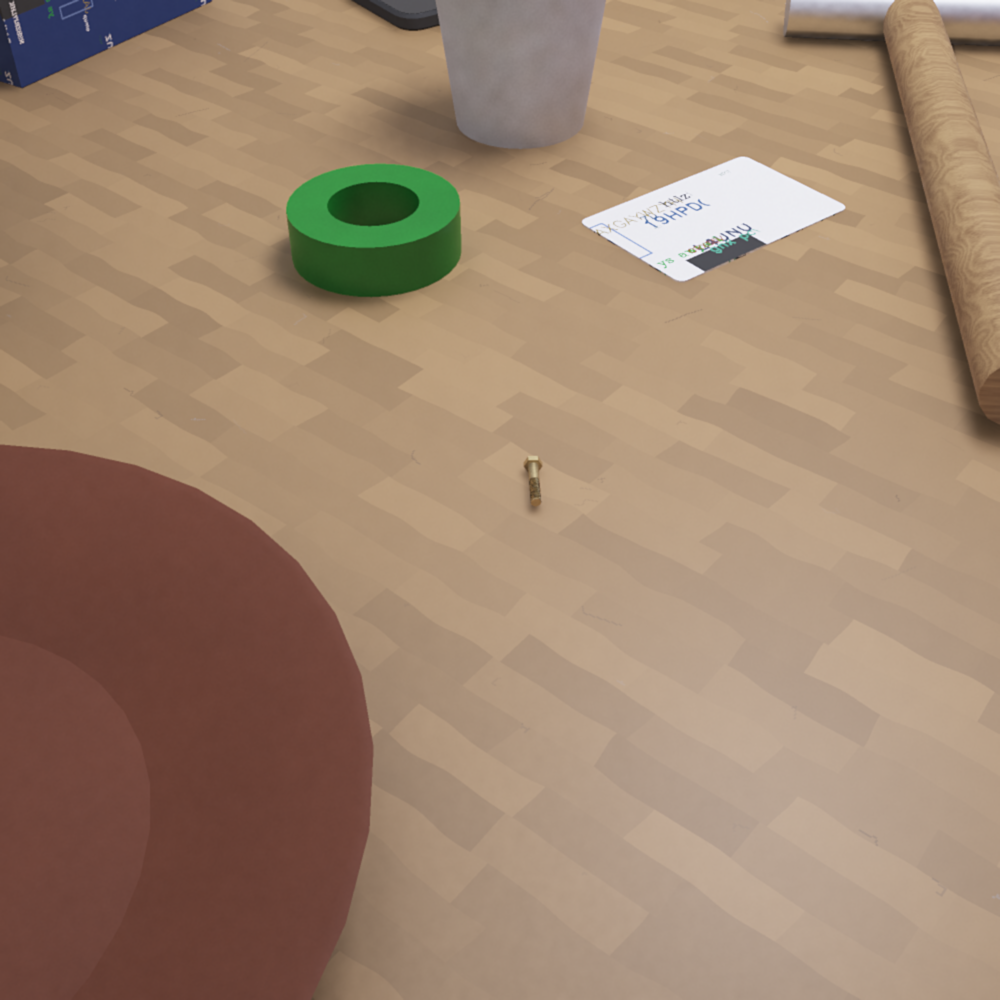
In this photo, of the card near x=712, y=218 and the bolt near x=534, y=480, the more distant one is the card.
In camera coordinates, the surface at x=855, y=174 has a depth of 49.1 cm.
The surface at x=768, y=189 appears at a camera distance of 48.1 cm.
Along the camera's viewing axis, the surface at x=119, y=765 is 27.6 cm out.
Ranking the surface at x=442, y=167 and the surface at x=715, y=663 by depth, the farther comes out as the surface at x=442, y=167.
The distance of the surface at x=119, y=765 from the bolt near x=534, y=480 is about 13.4 cm.
In camera coordinates, the surface at x=379, y=27 has a depth of 60.8 cm.
The surface at x=869, y=6 sits 57.3 cm from the camera.
